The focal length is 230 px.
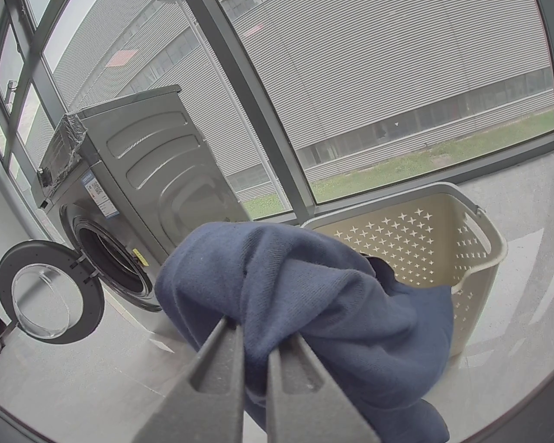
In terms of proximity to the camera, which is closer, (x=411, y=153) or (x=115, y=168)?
(x=115, y=168)

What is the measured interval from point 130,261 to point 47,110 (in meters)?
1.754

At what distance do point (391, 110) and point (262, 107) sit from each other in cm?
56.6

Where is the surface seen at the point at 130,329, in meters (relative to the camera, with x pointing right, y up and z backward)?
(-0.766, -0.616, -1.023)

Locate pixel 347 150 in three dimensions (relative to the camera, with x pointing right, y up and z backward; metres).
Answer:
(0.339, 0.327, -1.012)

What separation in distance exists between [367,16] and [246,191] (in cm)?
103.6

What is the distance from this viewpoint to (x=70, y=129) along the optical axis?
0.309m

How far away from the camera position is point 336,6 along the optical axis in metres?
0.642

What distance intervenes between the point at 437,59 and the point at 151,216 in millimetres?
1182

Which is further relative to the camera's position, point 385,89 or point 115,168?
point 385,89

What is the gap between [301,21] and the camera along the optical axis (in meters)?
0.704

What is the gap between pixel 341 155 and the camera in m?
1.034

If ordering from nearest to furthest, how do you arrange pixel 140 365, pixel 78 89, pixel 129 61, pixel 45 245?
pixel 45 245 → pixel 140 365 → pixel 129 61 → pixel 78 89

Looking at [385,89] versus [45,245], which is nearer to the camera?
[45,245]

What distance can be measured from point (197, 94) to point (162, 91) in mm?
497

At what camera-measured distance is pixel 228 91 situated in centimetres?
92.7

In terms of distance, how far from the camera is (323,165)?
108.3cm

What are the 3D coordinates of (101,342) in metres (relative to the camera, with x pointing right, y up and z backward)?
(-0.975, -0.743, -0.995)

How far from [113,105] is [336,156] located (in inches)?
36.72

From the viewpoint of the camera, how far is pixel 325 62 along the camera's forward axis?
793 mm

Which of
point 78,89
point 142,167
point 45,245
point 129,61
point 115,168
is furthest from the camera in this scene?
point 78,89

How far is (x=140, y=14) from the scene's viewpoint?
72.4cm

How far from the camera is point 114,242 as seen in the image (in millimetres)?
510
